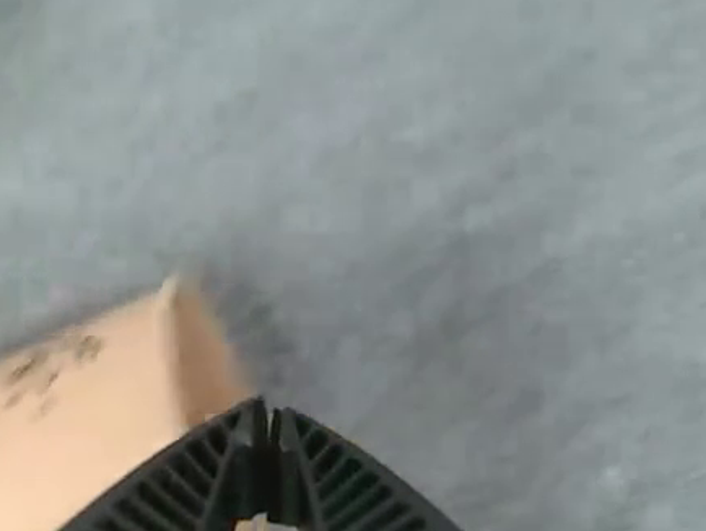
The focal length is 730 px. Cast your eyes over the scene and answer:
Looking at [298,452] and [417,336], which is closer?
[298,452]

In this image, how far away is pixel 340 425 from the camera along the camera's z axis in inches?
8.96

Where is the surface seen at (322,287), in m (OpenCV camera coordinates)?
(-0.010, 0.007, 0.237)

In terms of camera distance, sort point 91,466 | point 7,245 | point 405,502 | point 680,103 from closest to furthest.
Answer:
point 405,502
point 91,466
point 7,245
point 680,103

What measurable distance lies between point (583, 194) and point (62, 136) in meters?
0.17

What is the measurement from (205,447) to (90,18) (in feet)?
0.62

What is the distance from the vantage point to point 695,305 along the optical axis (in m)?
0.25

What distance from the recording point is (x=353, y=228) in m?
0.24

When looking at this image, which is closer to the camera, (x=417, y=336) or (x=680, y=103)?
(x=417, y=336)

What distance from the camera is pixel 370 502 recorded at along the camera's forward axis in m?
0.10

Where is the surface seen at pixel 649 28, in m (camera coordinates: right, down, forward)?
(0.106, -0.084, 0.272)

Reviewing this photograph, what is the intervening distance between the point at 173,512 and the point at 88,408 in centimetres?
6.6

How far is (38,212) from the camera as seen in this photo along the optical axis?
0.768 feet

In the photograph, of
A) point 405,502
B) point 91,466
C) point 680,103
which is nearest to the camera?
point 405,502

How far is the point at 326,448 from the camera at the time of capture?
0.379ft

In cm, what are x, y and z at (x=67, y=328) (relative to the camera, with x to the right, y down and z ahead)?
(-8.9, 2.0, 22.6)

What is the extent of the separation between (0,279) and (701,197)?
0.23 metres

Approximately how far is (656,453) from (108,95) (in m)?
0.21

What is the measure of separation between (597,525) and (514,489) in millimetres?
28

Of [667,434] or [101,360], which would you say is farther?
[667,434]

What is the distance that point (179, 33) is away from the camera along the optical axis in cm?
25.4

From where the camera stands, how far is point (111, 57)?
0.25 meters

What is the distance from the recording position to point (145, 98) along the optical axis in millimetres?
247
